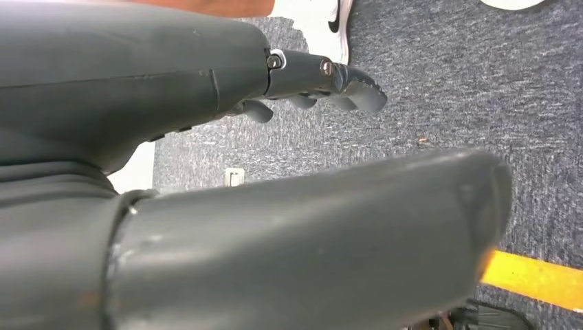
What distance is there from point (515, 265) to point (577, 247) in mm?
69

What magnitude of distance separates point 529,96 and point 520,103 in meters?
0.012

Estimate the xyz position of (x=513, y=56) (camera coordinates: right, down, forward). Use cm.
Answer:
(31.1, -15.5, 41.2)

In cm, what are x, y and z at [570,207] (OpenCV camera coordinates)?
(34.8, 5.1, 36.7)

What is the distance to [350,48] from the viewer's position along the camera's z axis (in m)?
0.599

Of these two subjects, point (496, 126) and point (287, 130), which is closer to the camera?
point (496, 126)

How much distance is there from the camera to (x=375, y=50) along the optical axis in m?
0.563

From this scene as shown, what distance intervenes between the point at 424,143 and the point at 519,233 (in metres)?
0.185

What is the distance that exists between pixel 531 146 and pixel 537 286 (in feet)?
0.603

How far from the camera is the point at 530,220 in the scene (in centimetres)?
39.3

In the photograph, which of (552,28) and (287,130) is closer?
(552,28)

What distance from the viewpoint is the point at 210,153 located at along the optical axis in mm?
990

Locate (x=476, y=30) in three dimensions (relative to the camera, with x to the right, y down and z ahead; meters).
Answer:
(0.278, -0.206, 0.444)

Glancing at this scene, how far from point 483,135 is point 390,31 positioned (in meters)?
0.247

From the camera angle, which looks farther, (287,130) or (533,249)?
(287,130)

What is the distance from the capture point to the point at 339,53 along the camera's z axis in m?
0.594

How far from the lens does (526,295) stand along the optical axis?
389 mm

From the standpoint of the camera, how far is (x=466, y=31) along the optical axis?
0.453 metres

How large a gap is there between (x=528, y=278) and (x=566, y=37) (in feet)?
1.032

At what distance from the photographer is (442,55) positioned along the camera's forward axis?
1.570 feet

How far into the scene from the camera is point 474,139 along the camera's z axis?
0.445 metres
